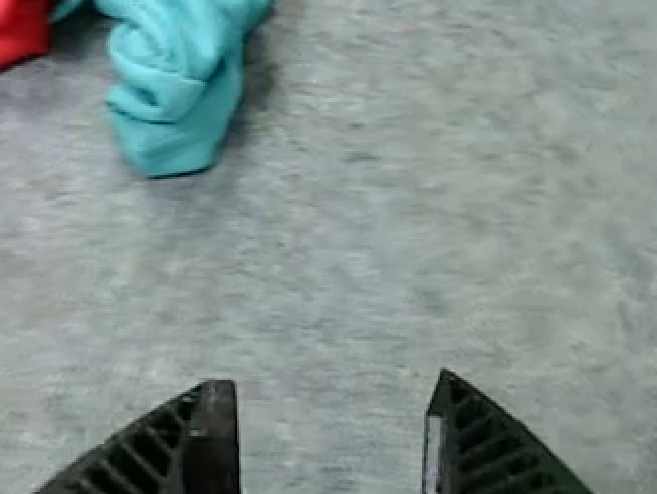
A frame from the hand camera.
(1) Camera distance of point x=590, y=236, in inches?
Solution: 12.7
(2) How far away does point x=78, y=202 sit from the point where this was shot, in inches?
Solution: 12.4
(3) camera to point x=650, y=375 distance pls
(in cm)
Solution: 30.3
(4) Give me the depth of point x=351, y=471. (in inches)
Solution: 11.2
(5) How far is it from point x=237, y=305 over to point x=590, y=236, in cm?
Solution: 12.5
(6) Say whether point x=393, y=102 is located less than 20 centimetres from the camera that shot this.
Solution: Nope.
